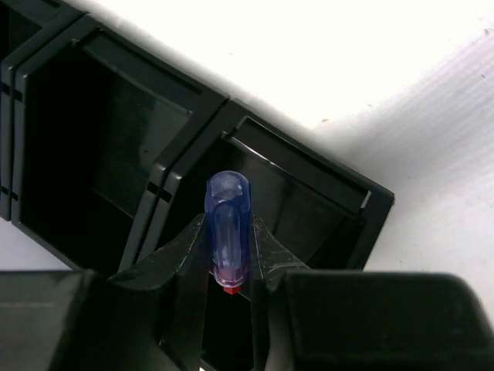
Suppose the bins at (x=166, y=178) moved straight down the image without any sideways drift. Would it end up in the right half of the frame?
No.
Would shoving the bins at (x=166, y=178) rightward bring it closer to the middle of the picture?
Yes.
